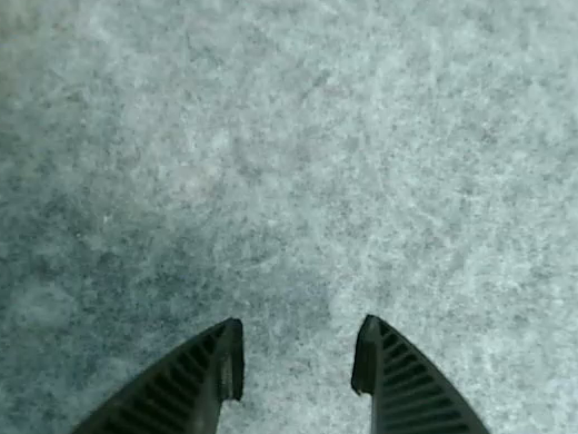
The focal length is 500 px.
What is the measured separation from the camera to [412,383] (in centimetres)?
9.8

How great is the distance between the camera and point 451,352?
14.4 centimetres

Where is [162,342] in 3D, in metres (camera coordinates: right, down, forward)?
(-0.033, 0.033, 0.130)

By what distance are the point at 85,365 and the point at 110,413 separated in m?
0.04

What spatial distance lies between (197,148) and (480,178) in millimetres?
85

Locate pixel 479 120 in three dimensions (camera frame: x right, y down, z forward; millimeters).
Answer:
(58, -29, 156)

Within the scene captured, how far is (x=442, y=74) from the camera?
15.7 cm

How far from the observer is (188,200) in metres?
0.14

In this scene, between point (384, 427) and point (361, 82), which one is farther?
point (361, 82)

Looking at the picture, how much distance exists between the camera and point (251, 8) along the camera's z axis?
14.9 cm

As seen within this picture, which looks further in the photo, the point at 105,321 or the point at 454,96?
the point at 454,96

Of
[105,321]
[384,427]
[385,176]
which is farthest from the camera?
[385,176]

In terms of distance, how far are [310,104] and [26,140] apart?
0.08 meters

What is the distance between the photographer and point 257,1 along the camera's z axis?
0.491 feet

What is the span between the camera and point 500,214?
15.3cm

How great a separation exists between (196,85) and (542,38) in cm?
11.2

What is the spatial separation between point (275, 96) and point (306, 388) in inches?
3.25

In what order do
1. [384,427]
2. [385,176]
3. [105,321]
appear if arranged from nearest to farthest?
[384,427] < [105,321] < [385,176]

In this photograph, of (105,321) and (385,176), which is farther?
(385,176)

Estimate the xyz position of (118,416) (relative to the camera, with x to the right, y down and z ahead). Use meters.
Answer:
(-0.030, 0.035, 0.087)

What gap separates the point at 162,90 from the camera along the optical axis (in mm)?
140

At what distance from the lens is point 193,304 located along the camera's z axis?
0.437ft

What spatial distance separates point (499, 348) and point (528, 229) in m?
0.04
